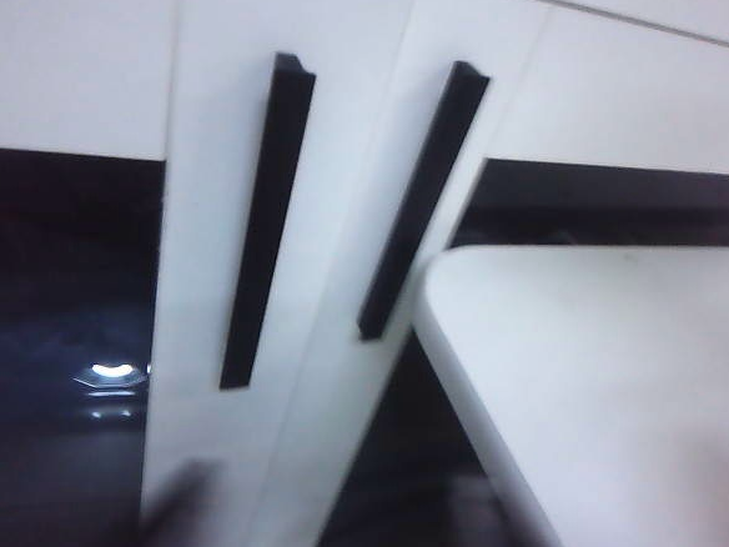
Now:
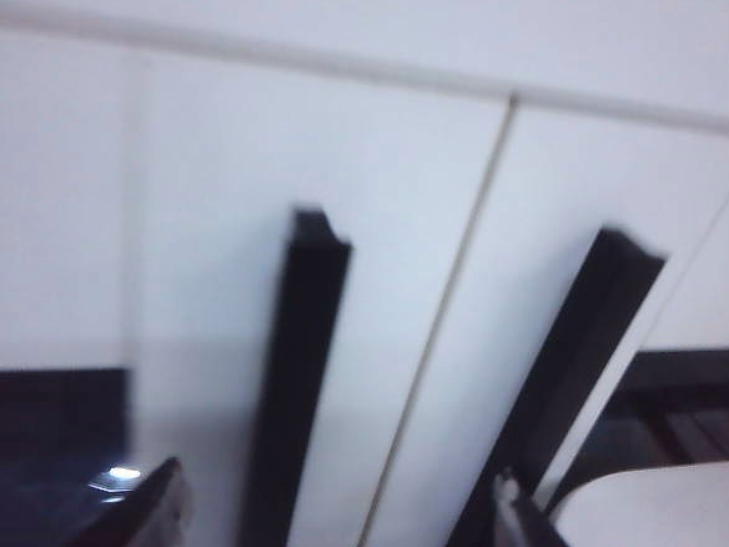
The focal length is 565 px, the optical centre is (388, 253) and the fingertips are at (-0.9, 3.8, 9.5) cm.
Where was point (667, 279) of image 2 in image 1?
[497, 100]
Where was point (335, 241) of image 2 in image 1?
[304, 72]
